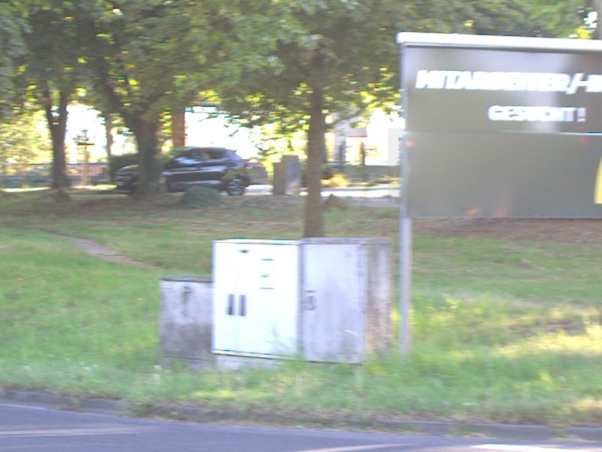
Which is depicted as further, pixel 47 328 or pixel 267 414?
pixel 47 328

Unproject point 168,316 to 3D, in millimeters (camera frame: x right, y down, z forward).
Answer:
(-1543, 1040, 23537)

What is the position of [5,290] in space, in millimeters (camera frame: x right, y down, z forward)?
(-4009, 867, 27388)

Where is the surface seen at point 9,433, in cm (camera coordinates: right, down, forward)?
(-232, 164, 1607)

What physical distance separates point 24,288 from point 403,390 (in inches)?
437

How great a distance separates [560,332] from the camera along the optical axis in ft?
65.8

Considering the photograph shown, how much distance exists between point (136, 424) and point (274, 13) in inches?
690

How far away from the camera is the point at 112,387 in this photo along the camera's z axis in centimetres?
1813

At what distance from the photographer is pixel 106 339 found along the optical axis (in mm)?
21661

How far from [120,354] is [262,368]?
2.25 metres

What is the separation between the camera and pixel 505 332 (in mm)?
20409

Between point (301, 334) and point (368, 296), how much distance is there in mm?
919

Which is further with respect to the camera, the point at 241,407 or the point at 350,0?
the point at 350,0

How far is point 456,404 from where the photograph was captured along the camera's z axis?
16.0 metres

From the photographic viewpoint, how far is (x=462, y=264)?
34624mm

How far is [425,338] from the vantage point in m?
20.4

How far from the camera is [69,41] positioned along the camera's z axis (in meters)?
52.5

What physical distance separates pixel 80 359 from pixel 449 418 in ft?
18.3

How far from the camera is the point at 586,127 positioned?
18.1 metres

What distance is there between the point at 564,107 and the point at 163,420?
4.49 meters

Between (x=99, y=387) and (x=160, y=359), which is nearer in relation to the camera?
(x=99, y=387)

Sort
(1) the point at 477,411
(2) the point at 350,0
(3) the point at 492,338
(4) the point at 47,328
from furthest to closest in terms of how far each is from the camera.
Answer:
(2) the point at 350,0, (4) the point at 47,328, (3) the point at 492,338, (1) the point at 477,411

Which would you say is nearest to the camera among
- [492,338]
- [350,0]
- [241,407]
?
[241,407]
